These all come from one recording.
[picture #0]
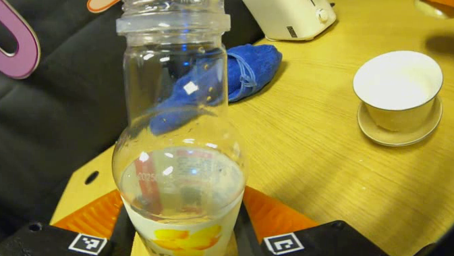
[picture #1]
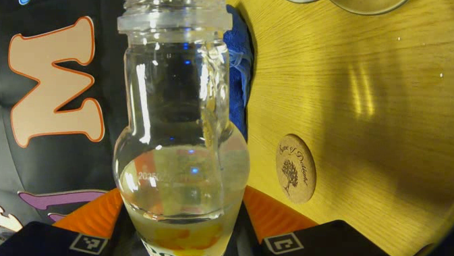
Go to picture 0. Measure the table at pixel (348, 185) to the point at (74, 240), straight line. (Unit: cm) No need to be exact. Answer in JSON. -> {"result_cm": 19}
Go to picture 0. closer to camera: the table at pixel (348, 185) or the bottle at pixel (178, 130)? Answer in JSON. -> {"result": "bottle"}
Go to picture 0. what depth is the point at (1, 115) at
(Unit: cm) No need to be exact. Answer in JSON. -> {"result_cm": 35}
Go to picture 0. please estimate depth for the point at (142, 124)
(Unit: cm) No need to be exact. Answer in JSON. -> {"result_cm": 8}
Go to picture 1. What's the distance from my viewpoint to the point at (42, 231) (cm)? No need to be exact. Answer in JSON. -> {"result_cm": 6}
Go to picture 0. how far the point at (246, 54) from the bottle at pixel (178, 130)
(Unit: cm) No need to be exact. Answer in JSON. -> {"result_cm": 32}
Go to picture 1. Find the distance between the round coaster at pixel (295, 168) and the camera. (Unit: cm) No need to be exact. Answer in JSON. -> {"result_cm": 24}
